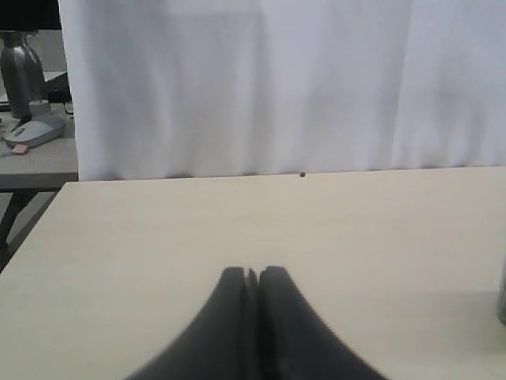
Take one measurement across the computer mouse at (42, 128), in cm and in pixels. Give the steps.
Physical size ≈ 11.7 cm
Endpoints: (7, 143), (64, 119)
Size in pixels = sqrt((64 - 7)^2 + (143 - 119)^2) = 62 px
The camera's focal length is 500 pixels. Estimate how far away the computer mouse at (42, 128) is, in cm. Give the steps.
Depth = focal length * physical size / size in pixels = 500 * 11.7 / 62 = 94.4 cm
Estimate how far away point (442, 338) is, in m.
0.405
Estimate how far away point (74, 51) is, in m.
0.603
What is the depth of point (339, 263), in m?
0.501
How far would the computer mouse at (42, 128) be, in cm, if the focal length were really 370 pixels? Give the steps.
Depth = focal length * physical size / size in pixels = 370 * 11.7 / 62 = 69.8 cm
